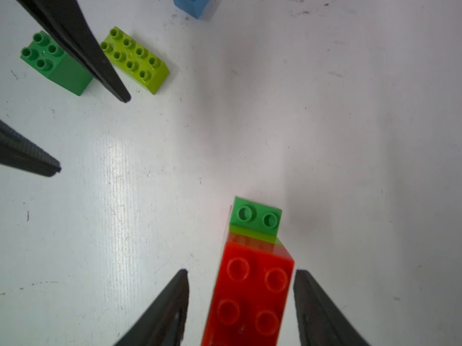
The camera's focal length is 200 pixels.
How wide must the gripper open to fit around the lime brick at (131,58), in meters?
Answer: ~0.032 m
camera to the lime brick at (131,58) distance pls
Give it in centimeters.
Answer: ~20.6 cm
